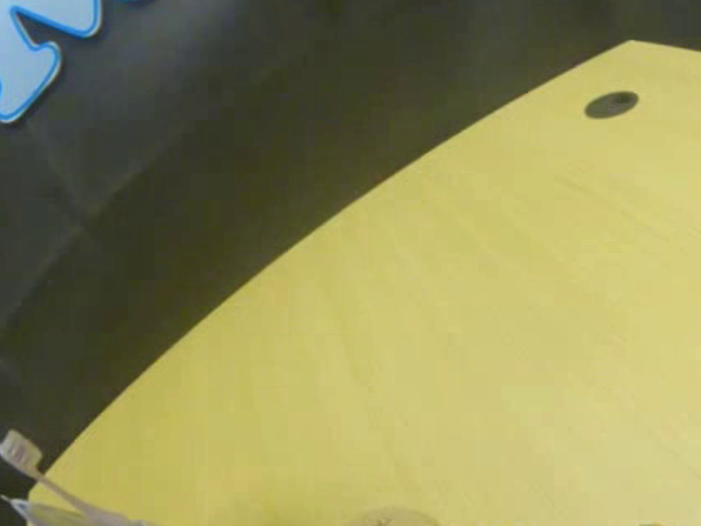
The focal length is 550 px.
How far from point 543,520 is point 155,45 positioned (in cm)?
53.0

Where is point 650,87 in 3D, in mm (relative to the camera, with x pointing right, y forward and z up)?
(263, 444, 202)

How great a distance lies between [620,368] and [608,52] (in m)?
0.491

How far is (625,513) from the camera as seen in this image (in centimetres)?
18.7

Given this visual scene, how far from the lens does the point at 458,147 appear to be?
0.549m

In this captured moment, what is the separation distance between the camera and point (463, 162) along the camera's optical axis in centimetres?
51.5

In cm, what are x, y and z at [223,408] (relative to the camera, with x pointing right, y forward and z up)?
(-11.5, 44.8, -13.1)

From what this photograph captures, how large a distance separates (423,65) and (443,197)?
0.566ft

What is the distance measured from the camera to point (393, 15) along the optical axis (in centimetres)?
50.2

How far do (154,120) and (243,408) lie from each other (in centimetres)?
31.4

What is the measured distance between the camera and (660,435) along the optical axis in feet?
0.669

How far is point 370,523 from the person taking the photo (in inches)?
10.69

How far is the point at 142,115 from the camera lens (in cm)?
49.6

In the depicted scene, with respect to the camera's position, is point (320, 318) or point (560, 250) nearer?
point (560, 250)

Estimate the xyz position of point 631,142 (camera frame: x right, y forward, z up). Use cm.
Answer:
(21.3, 38.8, 11.7)

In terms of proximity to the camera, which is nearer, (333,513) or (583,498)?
(583,498)

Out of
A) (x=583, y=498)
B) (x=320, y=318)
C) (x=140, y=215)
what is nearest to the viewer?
(x=583, y=498)

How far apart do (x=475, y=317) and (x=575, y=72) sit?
39.1 centimetres

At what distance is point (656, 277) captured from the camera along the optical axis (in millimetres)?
272

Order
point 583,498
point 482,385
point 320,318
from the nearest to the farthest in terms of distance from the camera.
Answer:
1. point 583,498
2. point 482,385
3. point 320,318

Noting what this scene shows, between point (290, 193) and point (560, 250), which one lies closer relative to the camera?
point (560, 250)

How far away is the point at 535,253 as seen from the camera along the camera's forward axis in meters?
0.352

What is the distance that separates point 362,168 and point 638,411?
42.0cm
